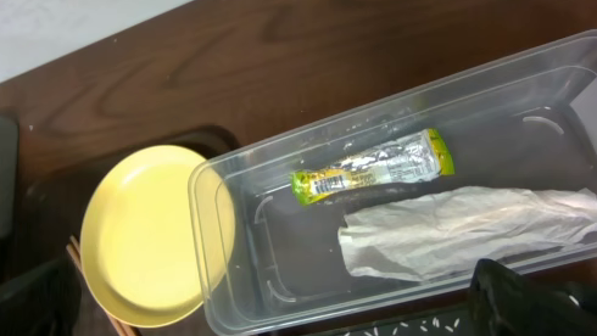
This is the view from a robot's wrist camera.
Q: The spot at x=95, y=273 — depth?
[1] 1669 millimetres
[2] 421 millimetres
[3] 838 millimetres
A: [2]
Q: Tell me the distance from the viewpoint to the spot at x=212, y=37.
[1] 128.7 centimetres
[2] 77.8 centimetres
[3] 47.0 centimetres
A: [3]
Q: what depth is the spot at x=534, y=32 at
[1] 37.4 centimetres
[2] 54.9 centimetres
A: [1]
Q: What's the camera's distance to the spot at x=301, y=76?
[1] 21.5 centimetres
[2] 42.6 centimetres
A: [2]
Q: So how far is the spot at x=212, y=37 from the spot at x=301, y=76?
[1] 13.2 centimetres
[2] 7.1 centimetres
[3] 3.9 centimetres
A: [1]
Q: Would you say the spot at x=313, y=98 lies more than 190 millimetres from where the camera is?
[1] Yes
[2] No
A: [1]
